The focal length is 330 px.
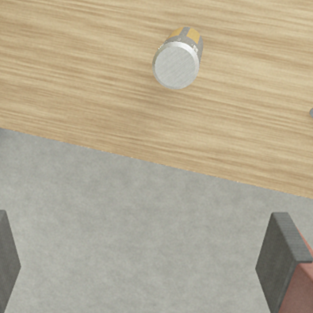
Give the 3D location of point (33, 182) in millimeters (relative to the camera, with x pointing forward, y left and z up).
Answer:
(1881, 703, -150)

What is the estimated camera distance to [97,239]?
6.588 feet

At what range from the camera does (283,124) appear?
1.712 ft

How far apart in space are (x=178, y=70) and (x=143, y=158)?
24.3 centimetres

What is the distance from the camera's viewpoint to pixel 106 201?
6.101ft

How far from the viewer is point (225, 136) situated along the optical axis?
546 millimetres

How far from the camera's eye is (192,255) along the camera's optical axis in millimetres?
1943

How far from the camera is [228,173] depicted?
0.576 m

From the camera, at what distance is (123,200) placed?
6.031ft

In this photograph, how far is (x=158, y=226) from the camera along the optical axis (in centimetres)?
188.1

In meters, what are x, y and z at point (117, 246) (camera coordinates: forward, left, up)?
(2.004, 0.234, -0.539)

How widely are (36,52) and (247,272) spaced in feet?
5.848

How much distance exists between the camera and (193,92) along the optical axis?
0.520 metres

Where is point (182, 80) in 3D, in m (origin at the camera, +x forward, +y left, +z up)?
(0.378, -0.029, 0.086)
